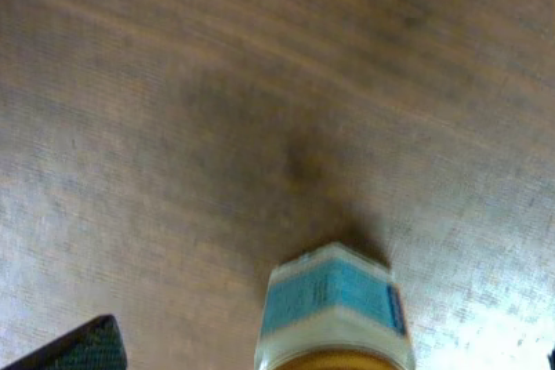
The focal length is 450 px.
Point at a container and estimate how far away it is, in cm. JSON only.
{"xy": [334, 363], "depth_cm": 9.6}
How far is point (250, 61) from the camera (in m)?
0.117
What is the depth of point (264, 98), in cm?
12.0
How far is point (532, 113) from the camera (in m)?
0.124
